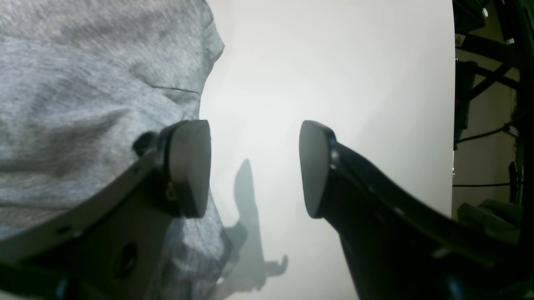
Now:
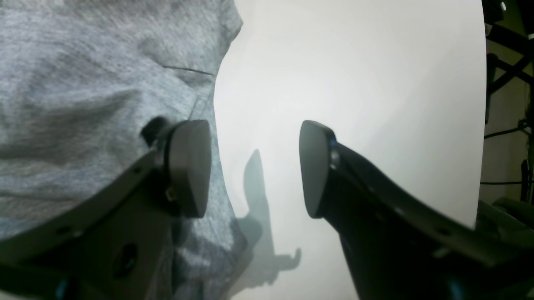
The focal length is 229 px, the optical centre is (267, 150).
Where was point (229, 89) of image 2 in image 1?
[218, 102]
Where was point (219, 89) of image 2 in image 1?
[209, 103]
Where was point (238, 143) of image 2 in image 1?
[228, 153]
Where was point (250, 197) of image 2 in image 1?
[240, 203]
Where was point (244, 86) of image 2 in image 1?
[232, 99]
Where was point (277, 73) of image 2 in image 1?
[263, 87]
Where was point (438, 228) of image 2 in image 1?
on the gripper
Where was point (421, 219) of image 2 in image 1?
on the gripper
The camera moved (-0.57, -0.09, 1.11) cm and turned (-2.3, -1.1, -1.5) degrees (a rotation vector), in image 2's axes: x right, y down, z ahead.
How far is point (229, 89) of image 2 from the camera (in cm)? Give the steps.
Match in image 1: (218, 102)
Lens distortion: small
Corrected for the turn = (218, 102) rotated by (2.3, 1.1, 1.5) degrees = (224, 91)
Parallax in x = 224 - 229 = -5 px, too small to triangulate
Estimated depth ≈ 15.7 cm
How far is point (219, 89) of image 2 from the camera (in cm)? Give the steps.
Match in image 1: (209, 103)
Lens distortion: small
Corrected for the turn = (209, 103) rotated by (2.3, 1.1, 1.5) degrees = (215, 92)
Parallax in x = 215 - 219 = -4 px, too small to triangulate
Estimated depth ≈ 15.4 cm
